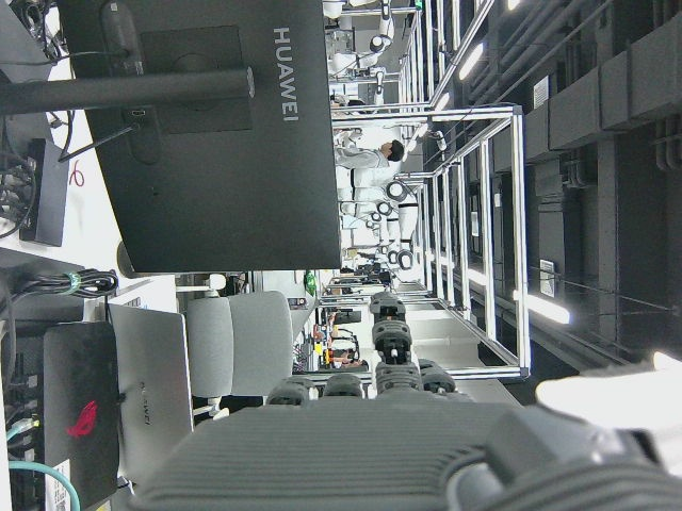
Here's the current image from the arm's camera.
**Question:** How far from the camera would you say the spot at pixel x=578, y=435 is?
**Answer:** Somewhere near 7.0 cm.

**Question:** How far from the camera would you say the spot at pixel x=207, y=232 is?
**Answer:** Somewhere near 69.8 cm.

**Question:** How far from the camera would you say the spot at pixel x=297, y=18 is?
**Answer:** Somewhere near 58.0 cm.

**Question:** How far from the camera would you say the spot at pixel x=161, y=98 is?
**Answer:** Somewhere near 53.3 cm.

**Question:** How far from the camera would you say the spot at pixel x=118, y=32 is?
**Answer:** Somewhere near 59.0 cm.

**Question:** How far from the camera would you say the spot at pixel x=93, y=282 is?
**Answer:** Somewhere near 68.1 cm.

